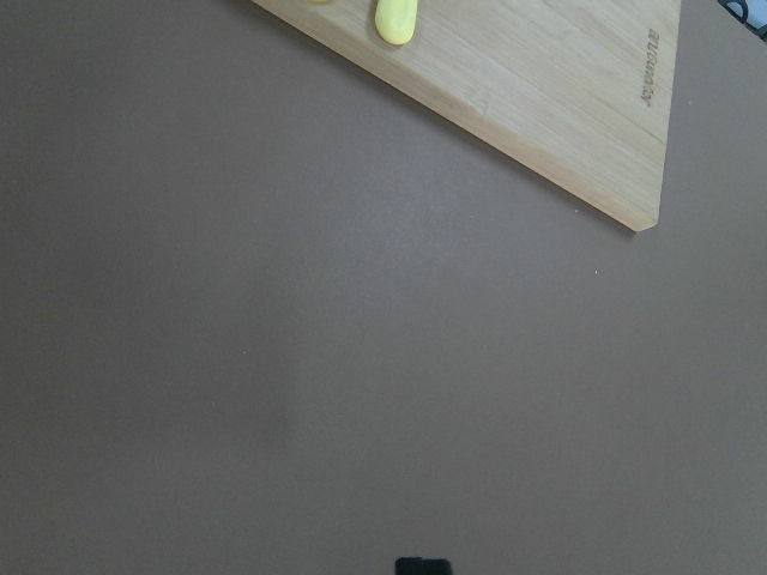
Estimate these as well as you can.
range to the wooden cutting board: 13.9 inches.
